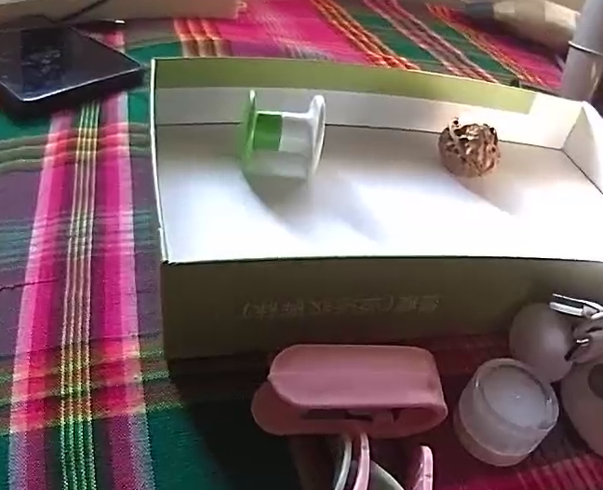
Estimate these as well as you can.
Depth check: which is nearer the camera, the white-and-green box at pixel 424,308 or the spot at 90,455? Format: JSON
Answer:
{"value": "spot at 90,455"}
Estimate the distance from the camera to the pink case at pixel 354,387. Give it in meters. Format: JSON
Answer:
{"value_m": 0.136}
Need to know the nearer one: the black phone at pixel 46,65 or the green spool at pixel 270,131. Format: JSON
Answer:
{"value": "green spool"}
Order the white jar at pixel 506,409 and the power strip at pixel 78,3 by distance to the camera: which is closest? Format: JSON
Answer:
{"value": "white jar"}
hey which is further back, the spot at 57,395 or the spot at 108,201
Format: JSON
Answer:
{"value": "spot at 108,201"}
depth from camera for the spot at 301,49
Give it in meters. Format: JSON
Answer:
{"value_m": 0.375}
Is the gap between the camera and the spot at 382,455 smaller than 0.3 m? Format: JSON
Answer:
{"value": true}
